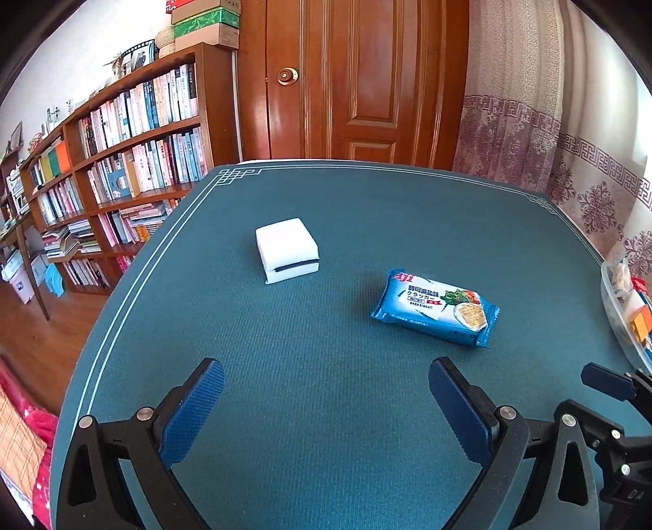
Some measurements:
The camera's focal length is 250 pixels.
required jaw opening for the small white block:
4.6 centimetres.
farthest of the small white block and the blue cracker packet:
The small white block.
